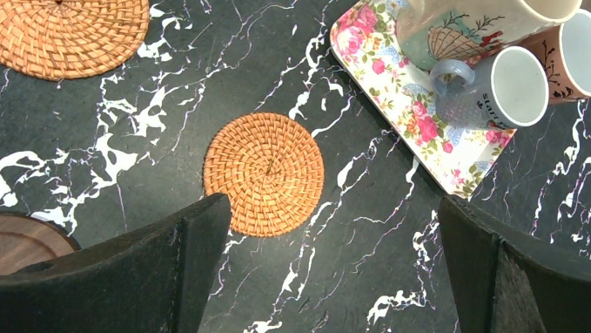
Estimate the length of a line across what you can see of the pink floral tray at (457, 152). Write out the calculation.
Actual size ≈ 21.3 cm
Edges: (356, 4), (487, 171)
Size in the image = √((487 − 356)² + (171 − 4)²) = 212 px
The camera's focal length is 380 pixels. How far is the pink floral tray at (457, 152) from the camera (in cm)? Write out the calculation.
Distance from the camera = focal length × actual size ÷ size in the image = 380 × 21.3 ÷ 212 = 38.2 cm
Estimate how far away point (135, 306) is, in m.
0.084
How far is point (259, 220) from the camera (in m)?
0.295
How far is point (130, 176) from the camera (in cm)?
26.1
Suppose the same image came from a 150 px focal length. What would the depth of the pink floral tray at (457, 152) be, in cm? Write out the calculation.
Distance from the camera = focal length × actual size ÷ size in the image = 150 × 21.3 ÷ 212 = 15.1 cm
